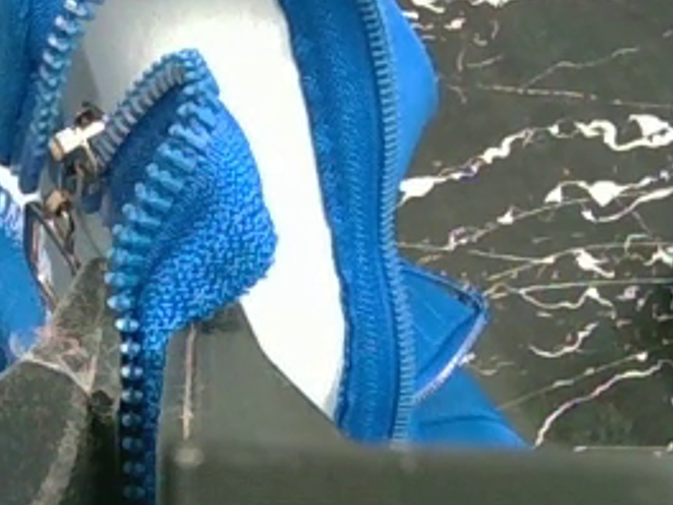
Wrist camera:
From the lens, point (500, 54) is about 66.4 centimeters away.
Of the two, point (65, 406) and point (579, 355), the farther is point (579, 355).
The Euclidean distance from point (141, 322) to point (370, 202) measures 7.4 centimeters.
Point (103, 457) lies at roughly 8.9 centimeters from the camera.
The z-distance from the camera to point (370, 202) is 18.1 centimeters.
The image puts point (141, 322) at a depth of 11.3 centimeters.
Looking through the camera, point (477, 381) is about 55.5 centimeters away.
